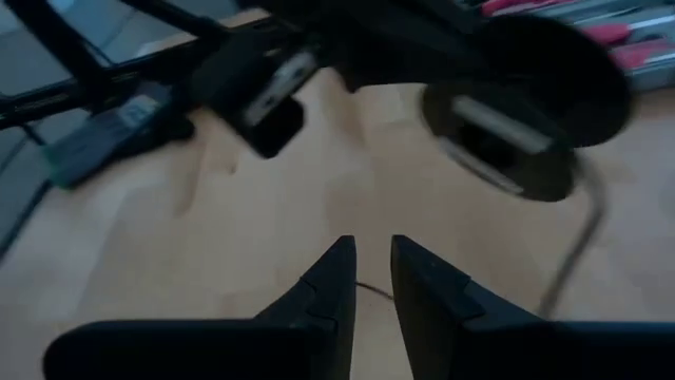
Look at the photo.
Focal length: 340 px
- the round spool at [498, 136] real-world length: 6.7 cm
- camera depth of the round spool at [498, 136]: 12.9 cm
